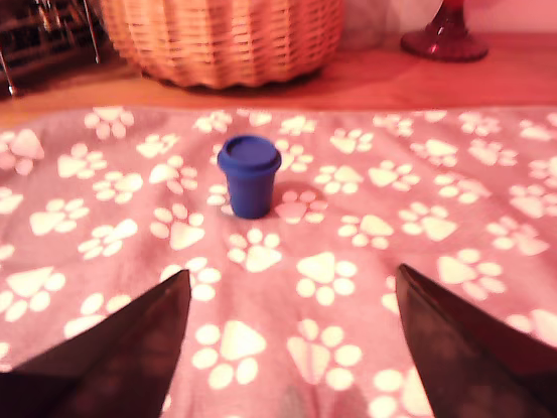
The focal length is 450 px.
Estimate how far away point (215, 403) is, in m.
0.179
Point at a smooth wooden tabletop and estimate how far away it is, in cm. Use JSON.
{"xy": [511, 76], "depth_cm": 44.5}
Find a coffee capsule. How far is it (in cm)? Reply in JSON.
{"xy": [249, 174], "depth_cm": 24.4}
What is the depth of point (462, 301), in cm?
10.3
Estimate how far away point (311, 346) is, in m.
0.199
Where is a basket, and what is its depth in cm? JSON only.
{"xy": [217, 4], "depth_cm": 34.9}
